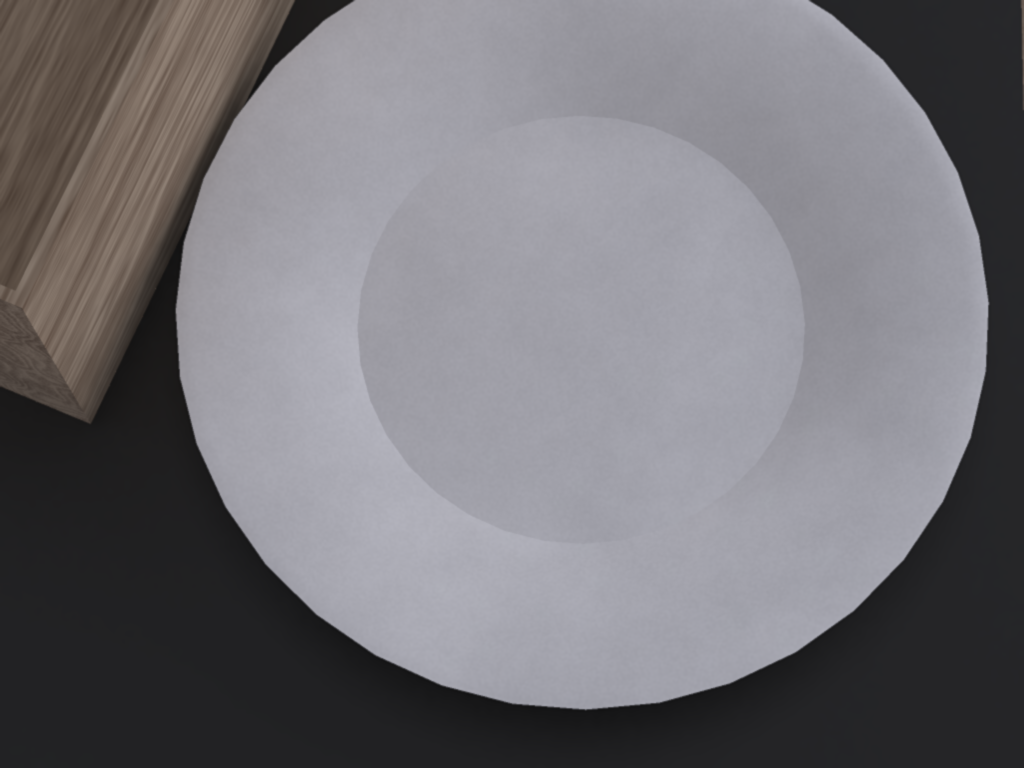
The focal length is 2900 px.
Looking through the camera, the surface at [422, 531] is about 57 centimeters away.
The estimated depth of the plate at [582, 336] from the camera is 59 centimeters.
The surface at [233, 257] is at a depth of 58 centimeters.
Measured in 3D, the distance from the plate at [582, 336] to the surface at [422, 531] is 5 centimeters.
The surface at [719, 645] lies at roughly 56 centimeters from the camera.
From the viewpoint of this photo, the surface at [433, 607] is 56 centimeters away.
